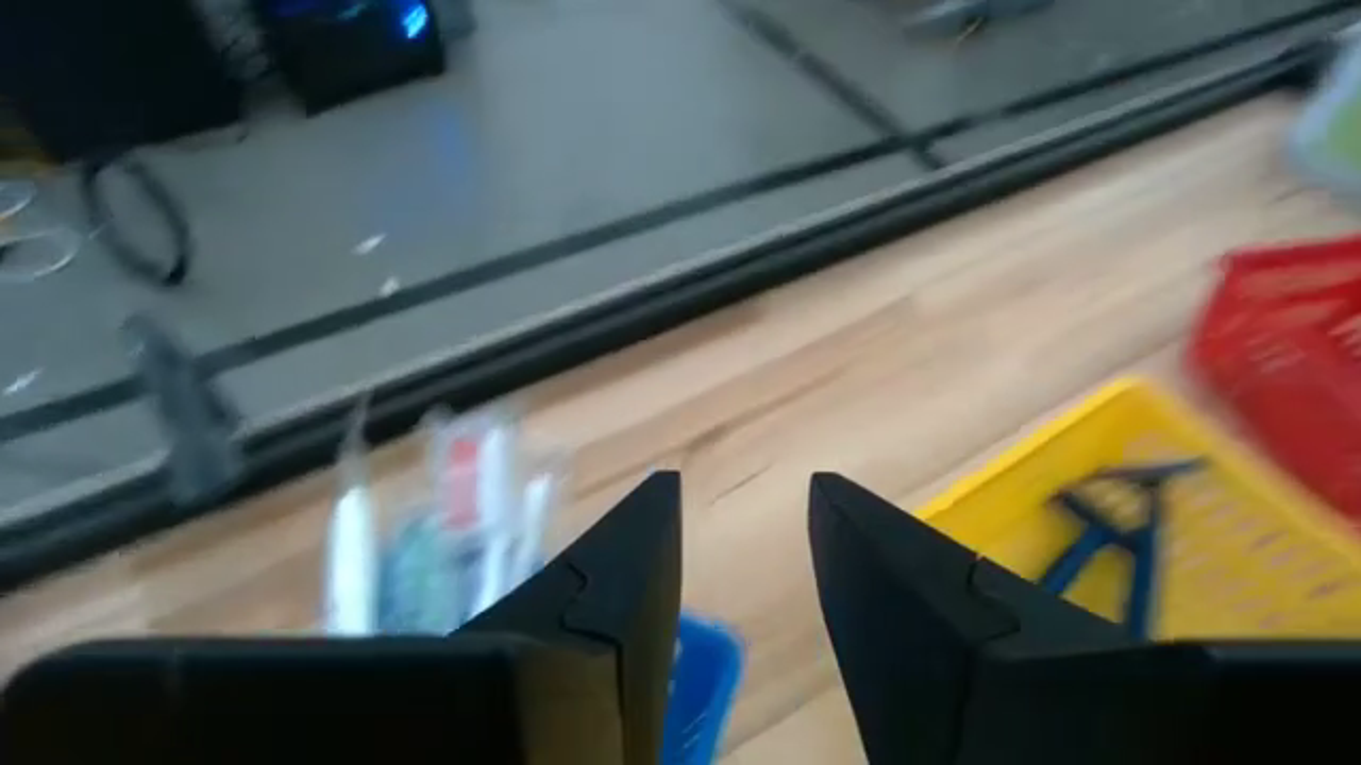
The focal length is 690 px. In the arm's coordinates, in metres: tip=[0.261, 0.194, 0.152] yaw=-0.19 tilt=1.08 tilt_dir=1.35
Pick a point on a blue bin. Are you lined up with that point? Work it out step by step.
Blue bin: at (707, 670)
Spot straight below the gripper: (705, 717)
Gap right in the picture ≈ 0.000 m
Gap up in the picture ≈ 0.013 m
Picture right, in the arm's axes = (cos(yaw), sin(yaw)) = (cos(-0.19), sin(-0.19)) = (0.982, -0.189)
Picture up, in the arm's axes = (-sin(yaw), cos(yaw)) = (0.189, 0.982)
Move = gap right × picture right + gap up × picture up = 0.000 × (0.982, -0.189) + 0.013 × (0.189, 0.982) = (0.002, 0.013) m
Goal = tip + move = (0.261, 0.194) + (0.002, 0.013) = (0.263, 0.207) m
Length of the move = √(0.002² + 0.013²) = 0.013 m
Lined up (within 0.02 m)? 0.013 < 0.02, so yes
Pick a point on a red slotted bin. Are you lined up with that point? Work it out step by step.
Red slotted bin: at (1272, 353)
Spot straight below the gripper: (705, 717)
Gap right in the picture ≈ 0.250 m
Gap up in the picture ≈ 0.151 m
Picture right, in the arm's axes = (cos(yaw), sin(yaw)) = (cos(-0.19), sin(-0.19)) = (0.982, -0.189)
Picture up, in the arm's axes = (-sin(yaw), cos(yaw)) = (0.189, 0.982)
Move = gap right × picture right + gap up × picture up = 0.250 × (0.982, -0.189) + 0.151 × (0.189, 0.982) = (0.274, 0.101) m
Goal = tip + move = (0.261, 0.194) + (0.274, 0.101) = (0.535, 0.295) m
Length of the move = √(0.274² + 0.101²) = 0.292 m
Lined up (within 0.02 m)? 0.292 ≥ 0.02, so no
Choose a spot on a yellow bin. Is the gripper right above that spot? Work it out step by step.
Yellow bin: at (1259, 566)
Spot straight below the gripper: (705, 717)
Gap right in the picture ≈ 0.204 m
Gap up in the picture ≈ 0.058 m
Picture right, in the arm's axes = (cos(yaw), sin(yaw)) = (cos(-0.19), sin(-0.19)) = (0.982, -0.189)
Picture up, in the arm's axes = (-sin(yaw), cos(yaw)) = (0.189, 0.982)
Move = gap right × picture right + gap up × picture up = 0.204 × (0.982, -0.189) + 0.058 × (0.189, 0.982) = (0.211, 0.018) m
Goal = tip + move = (0.261, 0.194) + (0.211, 0.018) = (0.472, 0.212) m
Length of the move = √(0.211² + 0.018²) = 0.212 m
Lined up (within 0.02 m)? 0.212 ≥ 0.02, so no
